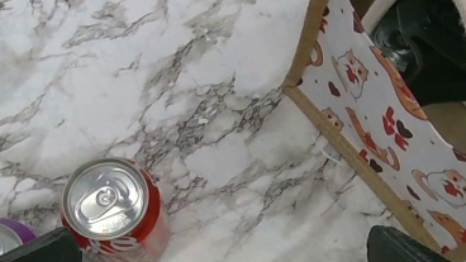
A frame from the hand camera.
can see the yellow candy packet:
no
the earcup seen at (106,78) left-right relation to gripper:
can't see any earcup
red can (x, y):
(117,215)
